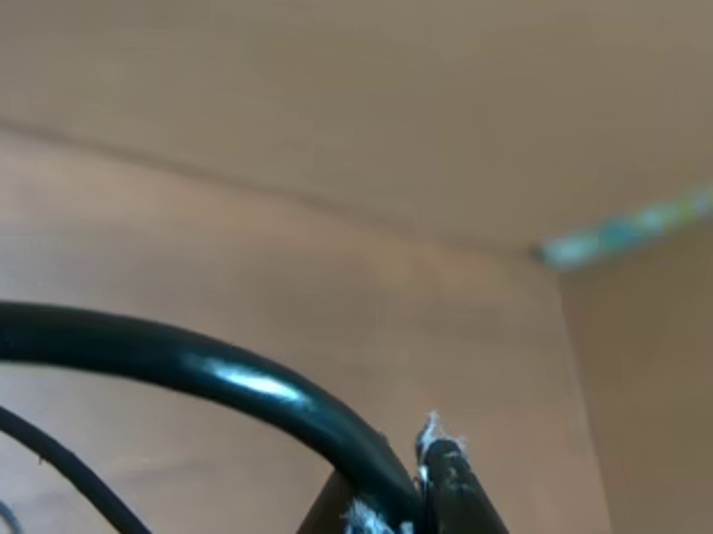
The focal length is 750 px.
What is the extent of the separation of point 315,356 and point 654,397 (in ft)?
1.599

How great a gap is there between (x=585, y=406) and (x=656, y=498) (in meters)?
0.151

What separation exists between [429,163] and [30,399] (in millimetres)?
410

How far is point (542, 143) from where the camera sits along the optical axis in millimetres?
731

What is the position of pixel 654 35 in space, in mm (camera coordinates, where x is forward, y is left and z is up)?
(567, -239, 185)

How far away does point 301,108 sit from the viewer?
62.6 centimetres

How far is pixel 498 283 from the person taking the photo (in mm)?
1004

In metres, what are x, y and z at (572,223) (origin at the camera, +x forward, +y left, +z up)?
(0.961, -0.285, 0.058)

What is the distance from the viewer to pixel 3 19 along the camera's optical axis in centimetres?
48.6

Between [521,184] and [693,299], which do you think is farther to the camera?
[693,299]

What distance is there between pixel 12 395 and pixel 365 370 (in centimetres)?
34.5

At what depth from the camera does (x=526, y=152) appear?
0.745 m

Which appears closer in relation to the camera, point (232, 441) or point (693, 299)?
point (232, 441)

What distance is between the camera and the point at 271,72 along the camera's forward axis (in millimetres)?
571

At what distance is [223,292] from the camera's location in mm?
697

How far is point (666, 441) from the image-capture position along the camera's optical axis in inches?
37.09

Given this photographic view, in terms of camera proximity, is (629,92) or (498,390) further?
(498,390)

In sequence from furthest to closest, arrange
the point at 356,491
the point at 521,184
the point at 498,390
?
the point at 498,390, the point at 521,184, the point at 356,491

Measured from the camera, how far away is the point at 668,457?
3.074ft

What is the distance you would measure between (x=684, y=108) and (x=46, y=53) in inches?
21.96

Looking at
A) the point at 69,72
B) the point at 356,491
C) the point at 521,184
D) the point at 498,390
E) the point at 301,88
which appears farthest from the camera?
the point at 498,390

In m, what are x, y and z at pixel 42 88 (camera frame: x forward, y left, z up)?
(0.562, 0.231, 0.133)

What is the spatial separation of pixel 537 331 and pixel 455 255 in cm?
17.7
